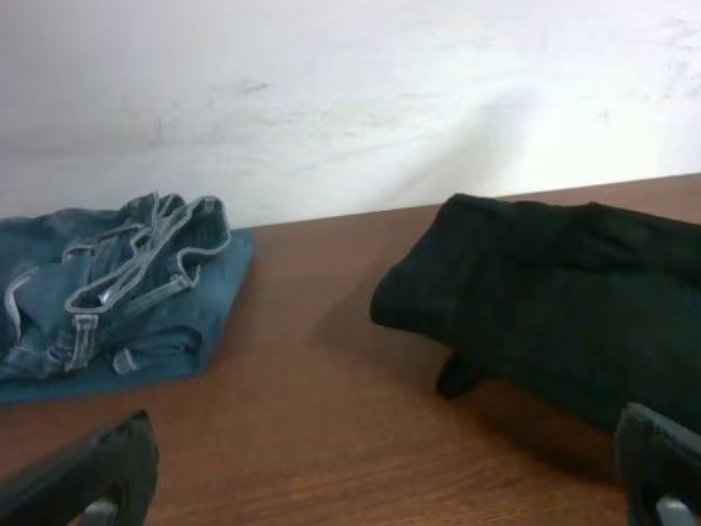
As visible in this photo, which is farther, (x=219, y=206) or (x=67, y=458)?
(x=219, y=206)

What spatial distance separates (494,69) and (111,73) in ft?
1.427

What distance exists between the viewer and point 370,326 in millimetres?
417

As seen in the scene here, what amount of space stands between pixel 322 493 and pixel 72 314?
0.218m

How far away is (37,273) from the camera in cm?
41.0

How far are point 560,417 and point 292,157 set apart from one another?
1.389 feet

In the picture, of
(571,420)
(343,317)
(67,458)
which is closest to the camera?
(67,458)

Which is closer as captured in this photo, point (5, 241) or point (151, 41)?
point (5, 241)

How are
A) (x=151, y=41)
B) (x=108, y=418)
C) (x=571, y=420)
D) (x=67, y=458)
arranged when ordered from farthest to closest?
(x=151, y=41) → (x=108, y=418) → (x=571, y=420) → (x=67, y=458)

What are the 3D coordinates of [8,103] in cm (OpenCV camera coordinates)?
(-36.6, -17.2, 53.6)

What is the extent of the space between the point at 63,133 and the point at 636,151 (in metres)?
0.725

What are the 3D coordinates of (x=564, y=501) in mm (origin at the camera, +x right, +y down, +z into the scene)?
(120, 134, 255)

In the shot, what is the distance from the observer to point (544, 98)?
1.921ft

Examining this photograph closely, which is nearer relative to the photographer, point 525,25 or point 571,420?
point 571,420

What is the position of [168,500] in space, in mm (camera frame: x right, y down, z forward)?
(-107, 140, 287)

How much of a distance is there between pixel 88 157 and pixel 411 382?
1.509 feet

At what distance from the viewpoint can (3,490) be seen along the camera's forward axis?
0.067 metres

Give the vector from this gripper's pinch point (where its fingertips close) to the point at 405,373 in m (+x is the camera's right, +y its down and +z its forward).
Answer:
(0.036, 0.050, 0.265)

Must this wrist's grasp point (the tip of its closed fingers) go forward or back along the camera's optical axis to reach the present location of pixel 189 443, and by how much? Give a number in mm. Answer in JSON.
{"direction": "forward", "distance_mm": 228}

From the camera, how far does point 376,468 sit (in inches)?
11.41

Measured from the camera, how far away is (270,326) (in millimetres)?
433

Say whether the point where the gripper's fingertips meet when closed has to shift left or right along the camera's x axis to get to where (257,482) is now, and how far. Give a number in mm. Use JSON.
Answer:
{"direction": "left", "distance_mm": 62}

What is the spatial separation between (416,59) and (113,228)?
0.377 m

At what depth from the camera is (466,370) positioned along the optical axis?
34.4cm

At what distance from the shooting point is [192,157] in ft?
1.901

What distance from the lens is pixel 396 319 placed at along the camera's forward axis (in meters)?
0.338

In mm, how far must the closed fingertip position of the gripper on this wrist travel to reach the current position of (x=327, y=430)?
239
